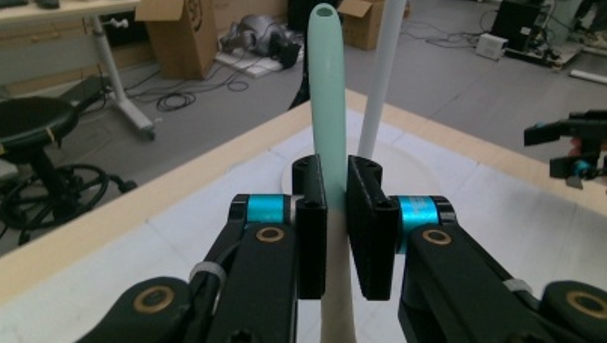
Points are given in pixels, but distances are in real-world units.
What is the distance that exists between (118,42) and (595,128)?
256.9 centimetres

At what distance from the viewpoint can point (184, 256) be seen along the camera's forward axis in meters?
0.348

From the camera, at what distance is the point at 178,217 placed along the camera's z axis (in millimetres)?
393

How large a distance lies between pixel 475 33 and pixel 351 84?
1881 mm

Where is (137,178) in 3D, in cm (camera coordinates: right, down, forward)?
(-70.9, 2.9, 139.2)

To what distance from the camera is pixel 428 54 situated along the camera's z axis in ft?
8.940

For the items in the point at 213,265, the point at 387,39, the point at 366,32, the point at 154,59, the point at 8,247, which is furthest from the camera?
the point at 366,32

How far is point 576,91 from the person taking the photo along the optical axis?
7.403ft

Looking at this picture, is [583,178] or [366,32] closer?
[583,178]

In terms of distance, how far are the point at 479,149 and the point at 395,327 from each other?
36.8 cm

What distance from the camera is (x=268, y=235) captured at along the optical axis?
0.071m

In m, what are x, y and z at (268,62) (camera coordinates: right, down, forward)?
(-0.251, -0.790, 2.356)

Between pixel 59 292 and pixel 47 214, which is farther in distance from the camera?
pixel 47 214

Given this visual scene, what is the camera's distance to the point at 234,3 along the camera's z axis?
8.851ft

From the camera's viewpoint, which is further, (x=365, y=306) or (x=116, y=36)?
(x=116, y=36)

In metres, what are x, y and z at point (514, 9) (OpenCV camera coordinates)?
(1.678, -1.290, 2.572)

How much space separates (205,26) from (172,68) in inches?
14.51

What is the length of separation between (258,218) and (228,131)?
5.503 feet

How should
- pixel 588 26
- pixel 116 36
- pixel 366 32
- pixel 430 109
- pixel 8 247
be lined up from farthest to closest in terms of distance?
pixel 588 26 > pixel 366 32 > pixel 116 36 > pixel 430 109 > pixel 8 247

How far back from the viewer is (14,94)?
188.2cm

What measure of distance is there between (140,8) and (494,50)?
2.623 meters

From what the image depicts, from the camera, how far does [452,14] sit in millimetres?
3811

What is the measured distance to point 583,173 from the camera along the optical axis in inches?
13.17
